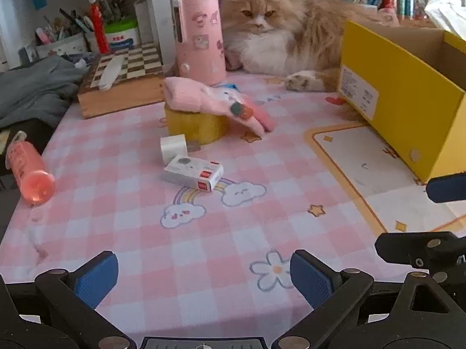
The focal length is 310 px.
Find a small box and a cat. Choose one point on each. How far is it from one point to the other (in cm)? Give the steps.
Small box: at (198, 174), depth: about 30.5 cm
Cat: at (275, 31), depth: about 51.9 cm
Gap across the image: about 30.6 cm
Depth gap = 51.9 - 30.5 = 21.4 cm
Total distance = sqrt(gap across the image^2 + depth gap^2) = sqrt(30.6^2 + 21.4^2) = 37.3 cm
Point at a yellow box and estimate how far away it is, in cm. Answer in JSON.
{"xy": [444, 103], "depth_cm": 22.2}
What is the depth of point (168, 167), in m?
0.32
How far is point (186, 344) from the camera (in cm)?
6.0
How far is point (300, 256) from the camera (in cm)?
12.7
